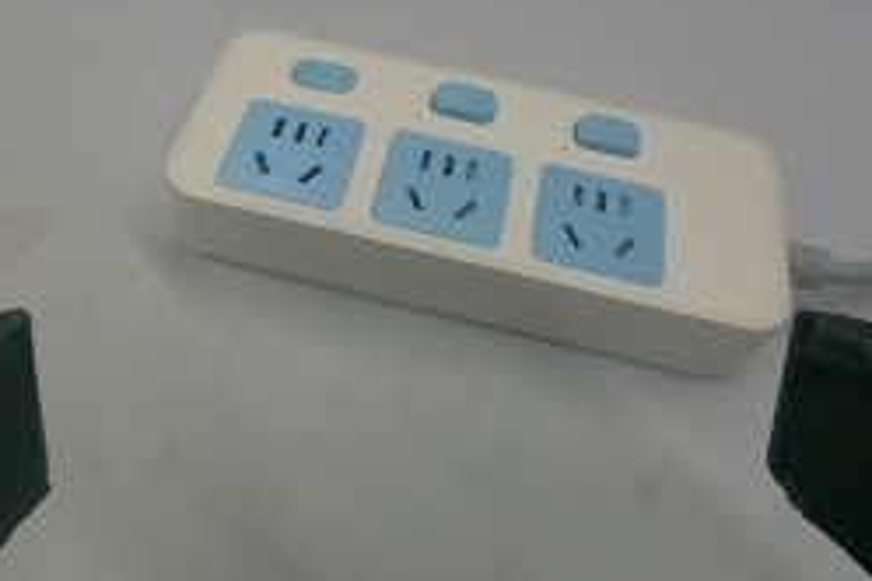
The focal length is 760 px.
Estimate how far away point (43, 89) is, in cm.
25.5
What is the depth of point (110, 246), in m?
0.222
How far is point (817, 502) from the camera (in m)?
0.086
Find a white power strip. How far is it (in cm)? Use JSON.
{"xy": [544, 211], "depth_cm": 19.9}
